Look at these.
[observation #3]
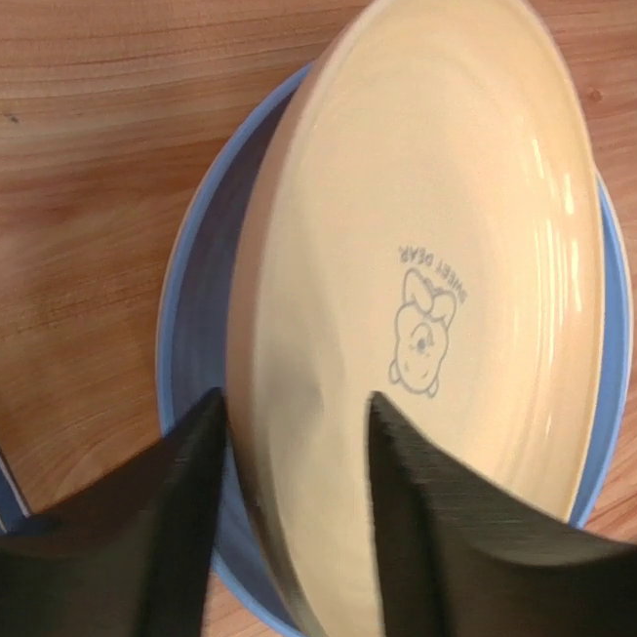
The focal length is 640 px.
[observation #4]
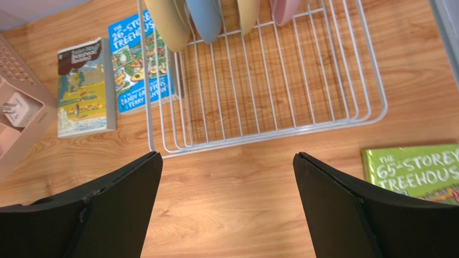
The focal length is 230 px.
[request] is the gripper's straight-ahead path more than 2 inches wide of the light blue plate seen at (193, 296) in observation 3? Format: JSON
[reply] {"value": false}
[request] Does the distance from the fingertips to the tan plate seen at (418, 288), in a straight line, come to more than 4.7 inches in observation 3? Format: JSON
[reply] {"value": false}
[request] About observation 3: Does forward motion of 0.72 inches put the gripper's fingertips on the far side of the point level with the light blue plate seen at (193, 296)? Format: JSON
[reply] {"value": false}
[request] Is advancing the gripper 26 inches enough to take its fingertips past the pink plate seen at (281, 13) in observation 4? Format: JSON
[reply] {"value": true}
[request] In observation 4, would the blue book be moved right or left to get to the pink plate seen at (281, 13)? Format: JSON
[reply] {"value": "right"}
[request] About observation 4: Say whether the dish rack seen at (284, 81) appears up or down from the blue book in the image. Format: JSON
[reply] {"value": "down"}
